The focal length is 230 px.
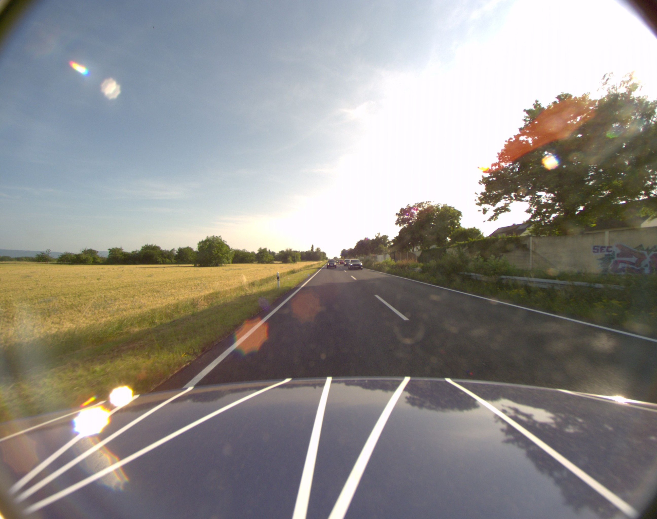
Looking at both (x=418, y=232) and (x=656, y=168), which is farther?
(x=418, y=232)

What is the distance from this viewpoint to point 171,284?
1978 cm

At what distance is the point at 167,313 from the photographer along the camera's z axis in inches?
379

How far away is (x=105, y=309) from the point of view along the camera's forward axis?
31.9ft

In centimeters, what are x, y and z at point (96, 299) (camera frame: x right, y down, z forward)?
(-1235, 201, 1221)

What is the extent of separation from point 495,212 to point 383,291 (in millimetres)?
22792

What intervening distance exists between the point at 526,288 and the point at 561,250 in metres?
16.9

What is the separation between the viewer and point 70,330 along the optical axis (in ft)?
22.5

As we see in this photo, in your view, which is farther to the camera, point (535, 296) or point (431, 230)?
point (431, 230)

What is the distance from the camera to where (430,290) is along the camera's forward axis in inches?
458

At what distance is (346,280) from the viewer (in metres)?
18.0

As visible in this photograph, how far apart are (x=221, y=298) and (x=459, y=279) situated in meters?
13.8

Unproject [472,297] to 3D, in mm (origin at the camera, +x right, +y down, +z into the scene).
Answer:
(5658, 1425, 9164)

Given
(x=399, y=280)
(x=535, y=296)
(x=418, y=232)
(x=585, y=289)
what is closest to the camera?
(x=585, y=289)

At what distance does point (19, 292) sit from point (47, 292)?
231cm

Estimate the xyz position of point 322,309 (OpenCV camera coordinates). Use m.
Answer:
(-0.26, 1.60, 7.81)

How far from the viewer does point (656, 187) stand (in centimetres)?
1714

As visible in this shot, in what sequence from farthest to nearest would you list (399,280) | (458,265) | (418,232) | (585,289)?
(418,232) → (399,280) → (458,265) → (585,289)

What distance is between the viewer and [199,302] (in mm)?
12216

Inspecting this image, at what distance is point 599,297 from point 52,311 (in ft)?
61.7

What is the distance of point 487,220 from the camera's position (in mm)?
26063

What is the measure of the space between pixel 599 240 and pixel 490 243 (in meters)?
11.2

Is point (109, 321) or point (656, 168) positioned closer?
point (109, 321)
